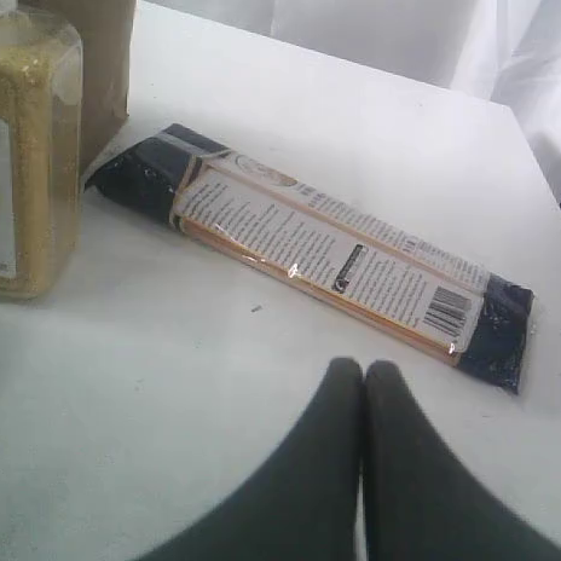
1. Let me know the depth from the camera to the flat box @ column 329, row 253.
Approximately 37.5 cm
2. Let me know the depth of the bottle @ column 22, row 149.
Approximately 25.6 cm
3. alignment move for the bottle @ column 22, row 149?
14.4 cm to the left / 2.1 cm up
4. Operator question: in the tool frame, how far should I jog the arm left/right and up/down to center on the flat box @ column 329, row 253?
1.9 cm to the left / 6.3 cm down
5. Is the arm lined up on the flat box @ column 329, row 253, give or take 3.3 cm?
No
